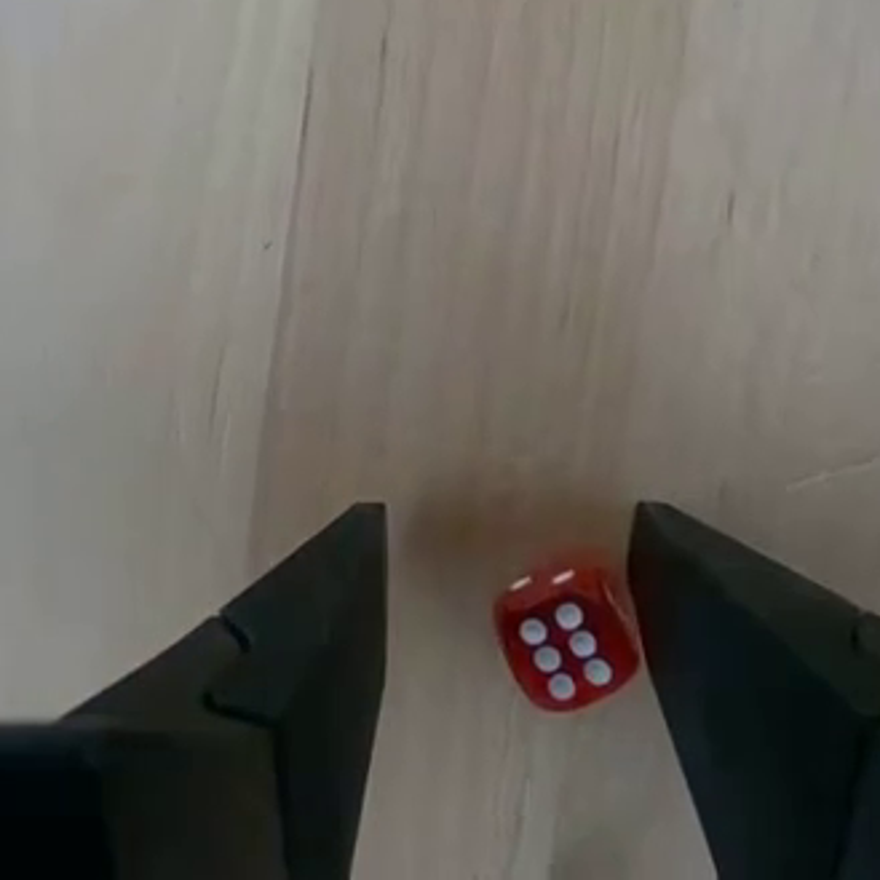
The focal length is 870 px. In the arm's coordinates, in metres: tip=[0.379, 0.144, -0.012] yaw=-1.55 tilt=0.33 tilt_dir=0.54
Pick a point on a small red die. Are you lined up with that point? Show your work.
Small red die: at (565, 640)
Spot straight below the gripper: (524, 539)
Error right in the image ≈ 0.006 m
Error up in the image ≈ -0.010 m
Image right, in the arm's axes = (cos(yaw), sin(yaw)) = (cos(-1.55), sin(-1.55)) = (0.021, -1.000)
Image up, in the arm's axes = (-sin(yaw), cos(yaw)) = (1.000, 0.021)
Move = error right × image right + error up × image up = 0.006 × (0.021, -1.000) + (-0.010) × (1.000, 0.021) = (-0.010, -0.006) m
Goal = tip + move = (0.379, 0.144) + (-0.010, -0.006) = (0.369, 0.138) m
Distance to move = √((-0.010)² + (-0.006)²) = 0.012 m
Lined up (within 0.02 m)? 0.012 < 0.02, so yes
